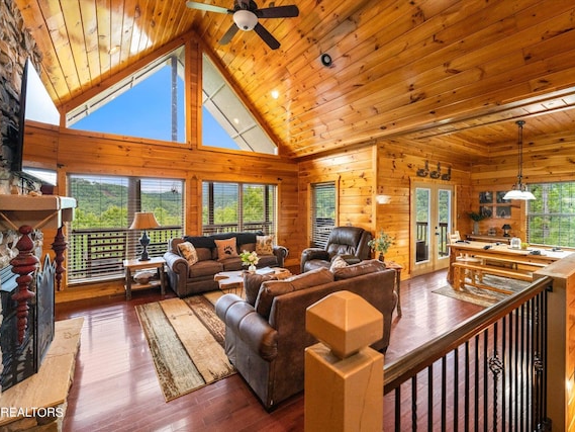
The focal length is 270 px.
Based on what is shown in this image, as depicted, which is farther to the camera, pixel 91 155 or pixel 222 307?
pixel 91 155

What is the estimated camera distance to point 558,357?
1.97 m

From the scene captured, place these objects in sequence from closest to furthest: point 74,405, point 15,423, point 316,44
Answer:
point 15,423
point 74,405
point 316,44

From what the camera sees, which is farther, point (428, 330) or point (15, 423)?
point (428, 330)

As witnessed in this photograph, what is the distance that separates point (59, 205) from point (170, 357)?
5.84ft

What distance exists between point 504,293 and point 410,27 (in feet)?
14.6

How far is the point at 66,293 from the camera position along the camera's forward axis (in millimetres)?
4603

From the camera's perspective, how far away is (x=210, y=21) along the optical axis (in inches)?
197

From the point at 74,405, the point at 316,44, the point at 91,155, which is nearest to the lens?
the point at 74,405

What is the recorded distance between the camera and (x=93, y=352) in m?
2.94

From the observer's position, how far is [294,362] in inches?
83.6

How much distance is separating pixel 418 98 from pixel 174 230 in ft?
16.4

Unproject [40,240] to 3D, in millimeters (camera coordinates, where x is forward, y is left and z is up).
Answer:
(3285, 2941, -291)

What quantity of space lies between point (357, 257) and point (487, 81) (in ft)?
9.95

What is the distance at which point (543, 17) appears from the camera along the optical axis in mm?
2428

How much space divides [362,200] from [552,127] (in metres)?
4.24

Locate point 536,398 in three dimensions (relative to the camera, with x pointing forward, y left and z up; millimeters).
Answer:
(1939, -1839, -1345)

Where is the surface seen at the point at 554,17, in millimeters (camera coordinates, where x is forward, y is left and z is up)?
(2391, -2436, 1806)

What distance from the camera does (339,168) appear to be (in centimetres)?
614

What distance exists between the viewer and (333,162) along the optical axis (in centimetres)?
627

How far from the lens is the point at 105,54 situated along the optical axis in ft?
13.9

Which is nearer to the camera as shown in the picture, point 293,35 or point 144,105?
point 293,35

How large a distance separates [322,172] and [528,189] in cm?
503
